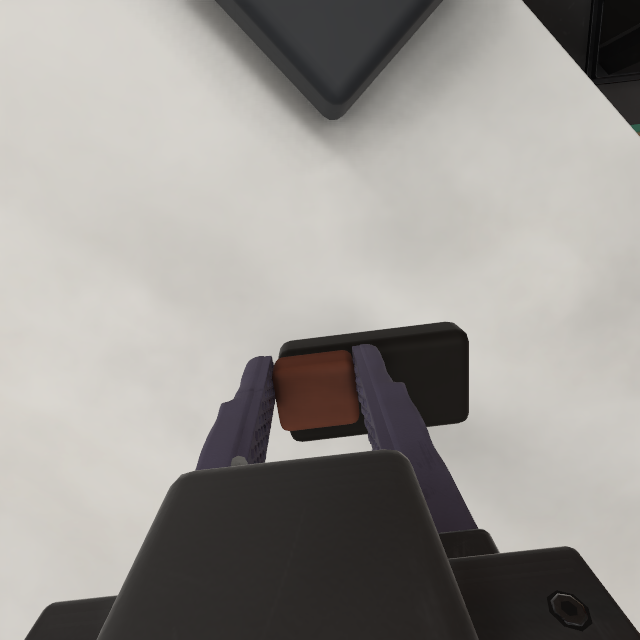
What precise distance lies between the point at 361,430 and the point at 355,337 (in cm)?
4.6

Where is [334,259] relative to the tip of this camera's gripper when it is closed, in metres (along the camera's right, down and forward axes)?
(0.014, -0.069, 0.128)

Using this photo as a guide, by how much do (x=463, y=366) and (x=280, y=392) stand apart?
0.280 ft

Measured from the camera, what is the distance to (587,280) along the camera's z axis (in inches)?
12.01

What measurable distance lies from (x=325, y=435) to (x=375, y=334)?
55mm

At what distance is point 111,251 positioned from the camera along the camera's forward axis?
289 millimetres

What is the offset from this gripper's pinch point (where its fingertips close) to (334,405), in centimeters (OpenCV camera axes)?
(0.9, 1.5, -1.1)

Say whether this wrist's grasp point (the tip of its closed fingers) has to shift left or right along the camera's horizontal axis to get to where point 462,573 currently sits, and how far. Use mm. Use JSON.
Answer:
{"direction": "right", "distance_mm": 23}

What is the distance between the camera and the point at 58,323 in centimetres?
30.5

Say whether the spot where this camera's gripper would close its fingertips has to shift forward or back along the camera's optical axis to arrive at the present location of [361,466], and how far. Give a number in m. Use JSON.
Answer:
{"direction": "back", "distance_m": 0.122}

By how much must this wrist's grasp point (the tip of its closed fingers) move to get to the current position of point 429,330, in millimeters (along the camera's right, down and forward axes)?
(54, -16, 6)

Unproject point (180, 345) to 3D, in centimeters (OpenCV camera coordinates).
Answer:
(-11.8, 2.2, 31.3)

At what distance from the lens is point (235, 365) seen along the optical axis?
320 millimetres

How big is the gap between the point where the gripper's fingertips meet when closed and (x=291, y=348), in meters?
0.015

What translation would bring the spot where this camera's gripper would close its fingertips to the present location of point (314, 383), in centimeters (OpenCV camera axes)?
(0.0, 0.5, -1.5)

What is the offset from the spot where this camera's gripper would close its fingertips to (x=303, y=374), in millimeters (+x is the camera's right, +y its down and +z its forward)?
(-4, 1, -16)

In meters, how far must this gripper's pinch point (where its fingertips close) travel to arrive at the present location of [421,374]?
0.050

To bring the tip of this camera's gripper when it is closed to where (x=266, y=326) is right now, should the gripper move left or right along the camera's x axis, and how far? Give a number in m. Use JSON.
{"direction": "left", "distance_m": 0.042}

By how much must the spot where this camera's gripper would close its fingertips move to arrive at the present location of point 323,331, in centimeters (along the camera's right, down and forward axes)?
(0.6, -1.2, 14.5)

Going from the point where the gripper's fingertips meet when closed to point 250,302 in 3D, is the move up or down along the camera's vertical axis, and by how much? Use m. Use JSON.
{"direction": "up", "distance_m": 0.036}
